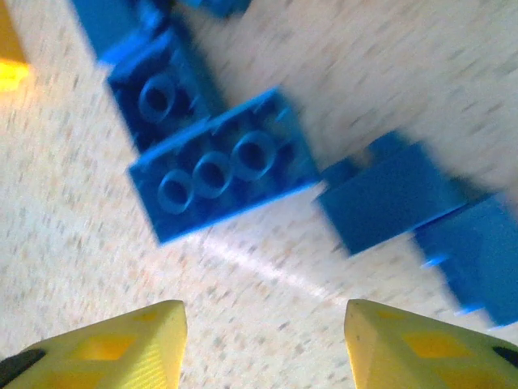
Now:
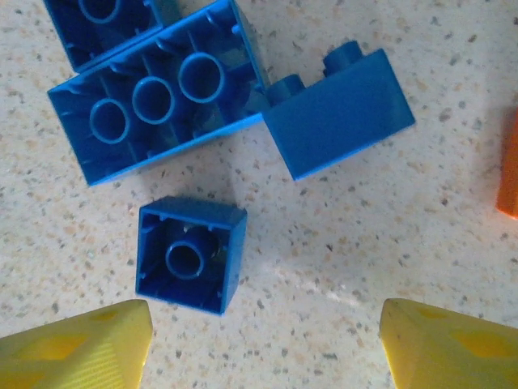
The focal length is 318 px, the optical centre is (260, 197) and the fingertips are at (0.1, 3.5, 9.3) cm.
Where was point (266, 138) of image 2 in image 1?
[304, 201]
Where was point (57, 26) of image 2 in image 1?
[125, 119]
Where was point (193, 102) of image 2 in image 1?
[247, 174]
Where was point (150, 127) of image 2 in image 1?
[208, 193]
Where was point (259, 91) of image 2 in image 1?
[304, 165]
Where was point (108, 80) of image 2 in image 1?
[171, 158]
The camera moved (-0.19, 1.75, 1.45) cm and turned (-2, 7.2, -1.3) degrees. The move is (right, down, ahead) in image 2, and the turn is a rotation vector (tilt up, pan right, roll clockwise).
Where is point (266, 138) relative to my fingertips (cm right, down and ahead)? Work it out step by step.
Same point in image 1: (304, 201)
Lens distortion: small
Without the rotation = (304, 201) rotated by (2, -7.2, 1.3) degrees = (264, 190)
Shift in y = 190 − 138 = 52 px
Pixels from centre = 190 − 197 = -7 px
Depth = (focal length × move down − pixels from centre × move ahead) / shift = (318 × 1.75 − (-7) × 1.45) / 52 = (556.5 − (-10.15)) / 52 = 566.65 / 52 = 10.9 cm
Right of the camera = (x − centre x) × depth / focal length = (266 − 260) × 10.9 / 318 = 0.2 cm
Down from the camera = (y − centre y) × depth / focal length = (138 − 197) × 10.9 / 318 = -2.0 cm
From the fingertips = (right, down, depth) − fingertips = (0.2, -2.0, 10.9) − (0.1, 3.5, 9.3) = (0.1, -5.5, 1.6) cm
Between the fingers? no
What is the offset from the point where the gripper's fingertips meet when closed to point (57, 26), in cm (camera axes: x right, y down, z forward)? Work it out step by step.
Same point in image 1: (125, 119)
Lens distortion: small
Without the rotation = (125, 119) rotated by (2, -7.2, 1.3) degrees = (75, 98)
Shift in y = 98 − 26 = 72 px
Pixels from centre = 98 − 197 = -99 px
Depth = (focal length × move down − pixels from centre × move ahead) / shift = (318 × 1.75 − (-99) × 1.45) / 72 = (556.5 − (-143.55)) / 72 = 700.05 / 72 = 9.7 cm
Right of the camera = (x − centre x) × depth / focal length = (57 − 260) × 9.7 / 318 = -6.2 cm
Down from the camera = (y − centre y) × depth / focal length = (26 − 197) × 9.7 / 318 = -5.2 cm
From the fingertips = (right, down, depth) − fingertips = (-6.2, -5.2, 9.7) − (0.1, 3.5, 9.3) = (-6.3, -8.7, 0.4) cm
Between the fingers? no
